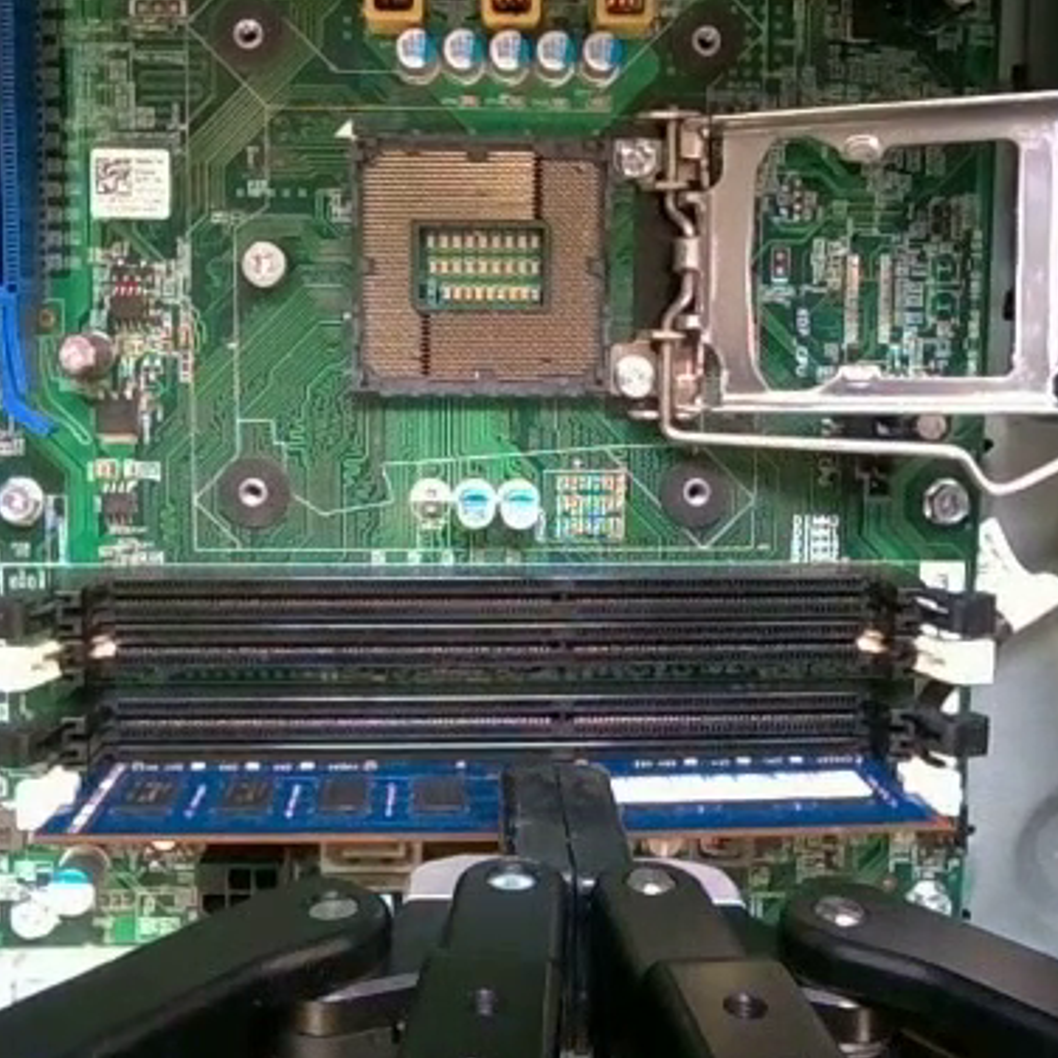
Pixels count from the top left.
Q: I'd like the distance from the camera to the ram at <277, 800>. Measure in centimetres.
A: 17 centimetres
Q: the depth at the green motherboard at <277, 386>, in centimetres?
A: 19 centimetres
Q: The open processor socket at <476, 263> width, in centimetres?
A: 4 centimetres
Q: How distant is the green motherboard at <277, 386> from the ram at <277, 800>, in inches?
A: 3 inches
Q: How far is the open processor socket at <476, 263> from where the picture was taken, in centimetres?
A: 18 centimetres
